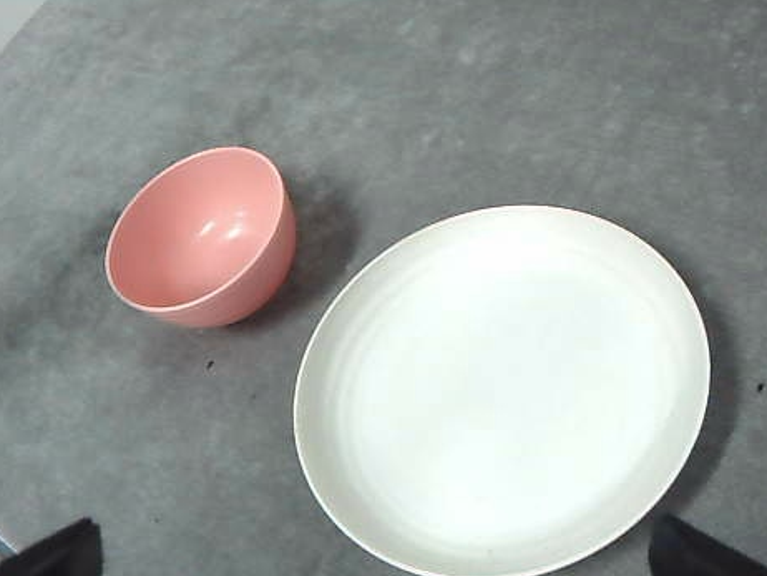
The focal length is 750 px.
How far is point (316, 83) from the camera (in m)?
0.56
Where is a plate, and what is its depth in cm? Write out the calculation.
Location: (503, 389)
Edge pixels: (294, 395), (708, 395)
Apparent size = 708 - 294 = 414 px
Actual size ≈ 19.8 cm
Distance = focal length * actual size / apparent size = 750 * 19.8 / 414 = 35.9 cm
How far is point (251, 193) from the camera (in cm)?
48.3
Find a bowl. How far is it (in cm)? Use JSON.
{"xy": [200, 236], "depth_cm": 50.0}
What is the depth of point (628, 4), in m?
0.48
